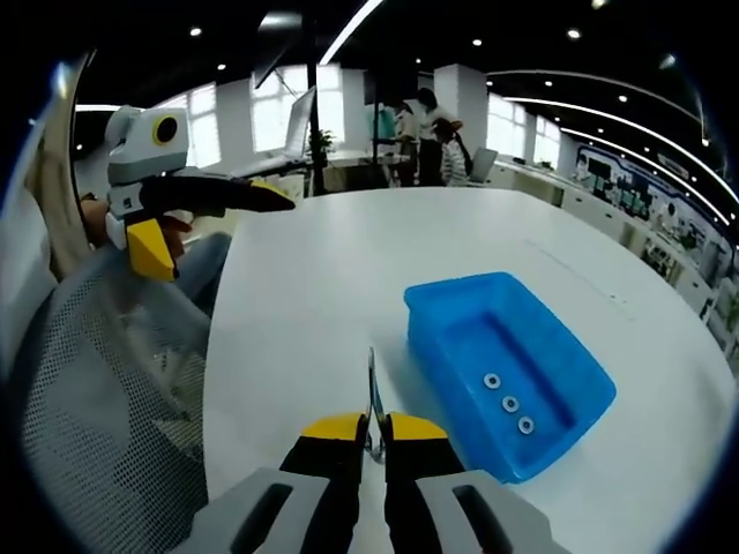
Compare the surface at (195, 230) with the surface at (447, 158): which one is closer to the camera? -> The surface at (447, 158).
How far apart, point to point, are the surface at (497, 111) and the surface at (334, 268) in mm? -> 5610mm.
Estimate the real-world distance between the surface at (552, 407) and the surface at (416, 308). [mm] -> 152mm.
